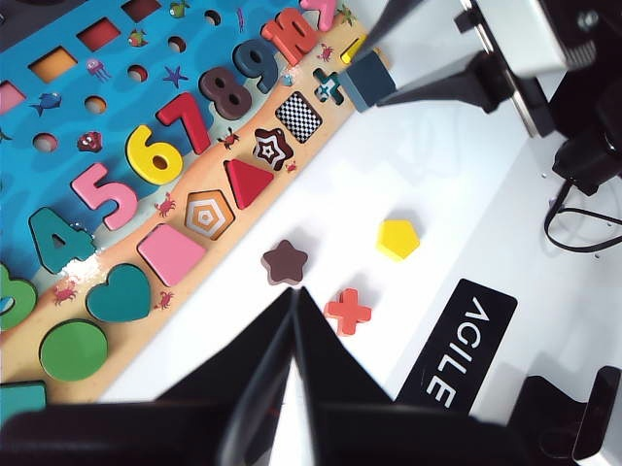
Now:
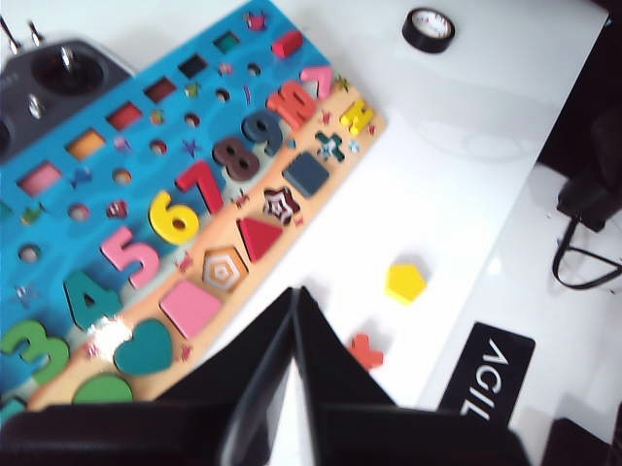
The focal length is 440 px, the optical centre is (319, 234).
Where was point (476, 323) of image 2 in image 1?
[462, 279]
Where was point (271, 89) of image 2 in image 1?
[267, 16]
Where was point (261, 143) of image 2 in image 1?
[255, 77]
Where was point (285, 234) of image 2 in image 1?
[276, 180]
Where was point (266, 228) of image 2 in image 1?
[256, 173]
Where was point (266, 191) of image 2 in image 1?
[257, 132]
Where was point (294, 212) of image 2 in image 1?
[287, 156]
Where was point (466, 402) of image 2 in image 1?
[445, 356]
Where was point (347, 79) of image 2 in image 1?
[351, 10]
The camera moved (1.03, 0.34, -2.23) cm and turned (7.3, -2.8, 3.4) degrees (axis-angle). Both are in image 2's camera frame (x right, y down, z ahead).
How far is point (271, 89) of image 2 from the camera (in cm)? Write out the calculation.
In image 1: (267, 16)
Lens distortion: small
Without the rotation = (267, 16) rotated by (-7.3, 2.8, -3.4) degrees = (280, 85)
Shift in x = 280 - 271 = 9 px, too small to triangulate
Depth ≈ 41.9 cm
